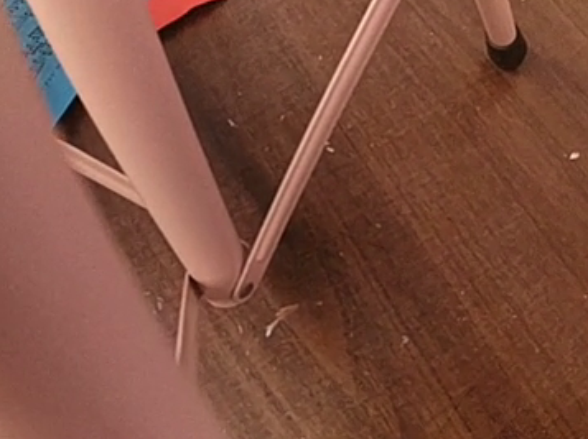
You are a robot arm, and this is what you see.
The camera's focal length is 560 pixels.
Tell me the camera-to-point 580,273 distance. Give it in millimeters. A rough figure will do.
210 mm.
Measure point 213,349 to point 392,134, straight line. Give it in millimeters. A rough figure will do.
122 mm.
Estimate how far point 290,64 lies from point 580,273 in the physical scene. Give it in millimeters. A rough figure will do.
167 mm.
